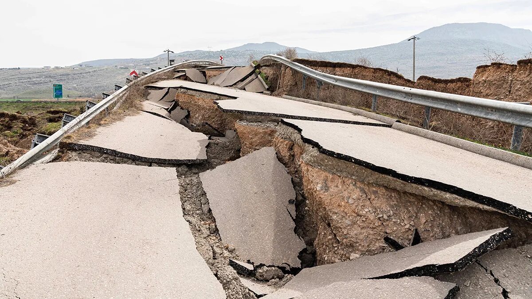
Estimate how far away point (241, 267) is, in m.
3.215
